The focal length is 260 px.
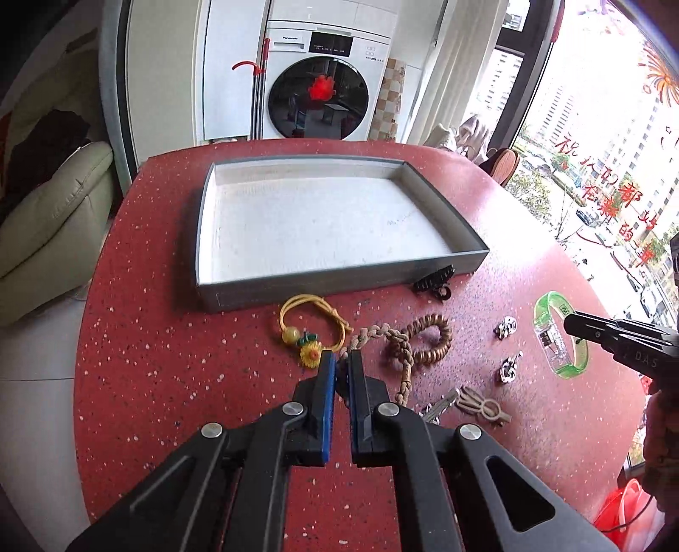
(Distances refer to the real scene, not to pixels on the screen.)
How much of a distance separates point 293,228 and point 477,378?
0.759 ft

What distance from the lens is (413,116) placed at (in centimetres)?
130.1

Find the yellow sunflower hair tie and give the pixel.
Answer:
(312,327)

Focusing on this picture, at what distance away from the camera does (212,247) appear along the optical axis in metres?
0.233

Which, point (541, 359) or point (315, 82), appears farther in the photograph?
point (315, 82)

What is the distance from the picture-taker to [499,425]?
171 mm

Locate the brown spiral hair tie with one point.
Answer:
(441, 347)

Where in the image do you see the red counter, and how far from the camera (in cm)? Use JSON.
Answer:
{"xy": [169, 361], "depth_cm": 16.2}

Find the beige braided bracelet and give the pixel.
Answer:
[399, 339]

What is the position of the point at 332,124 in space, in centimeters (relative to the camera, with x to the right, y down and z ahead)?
(-5.0, -83.8, 112.8)

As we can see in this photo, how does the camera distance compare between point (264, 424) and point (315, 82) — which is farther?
point (315, 82)

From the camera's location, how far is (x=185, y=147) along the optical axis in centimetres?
73.7

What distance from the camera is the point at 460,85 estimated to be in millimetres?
840

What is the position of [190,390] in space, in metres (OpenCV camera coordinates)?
(-0.107, 0.070, 0.153)

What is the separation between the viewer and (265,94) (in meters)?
0.901

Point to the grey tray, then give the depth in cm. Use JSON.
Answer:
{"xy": [340, 283], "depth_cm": 21.7}

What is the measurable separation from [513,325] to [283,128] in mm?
1261

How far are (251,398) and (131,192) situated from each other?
357 mm

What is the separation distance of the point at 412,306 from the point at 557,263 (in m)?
0.358

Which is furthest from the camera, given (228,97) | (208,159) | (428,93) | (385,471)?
(428,93)

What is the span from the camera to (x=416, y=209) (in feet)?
1.099

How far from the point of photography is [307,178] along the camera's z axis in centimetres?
34.1
